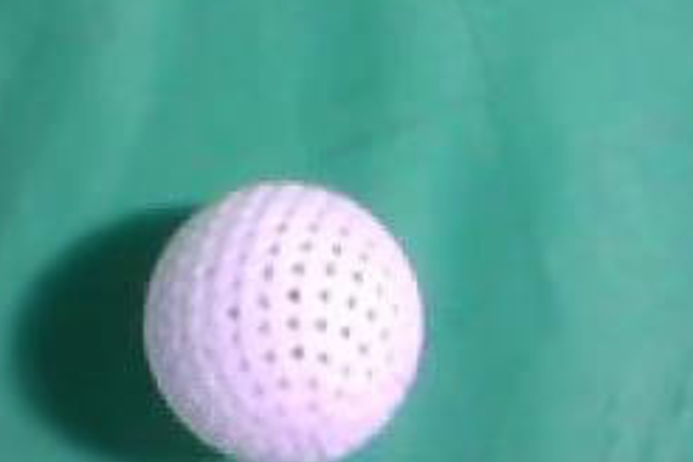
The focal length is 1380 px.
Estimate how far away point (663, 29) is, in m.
0.227
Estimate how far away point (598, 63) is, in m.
0.227
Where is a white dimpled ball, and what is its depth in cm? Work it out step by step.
Pixel: (285, 322)
Endpoints: (145, 325), (423, 325)
Size in pixels = 423 − 145 = 278 px
Physical size ≈ 4.0 cm
Distance from the camera = focal length × physical size ÷ size in pixels = 1380 × 4.0 ÷ 278 = 19.9 cm
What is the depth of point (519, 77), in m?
0.227
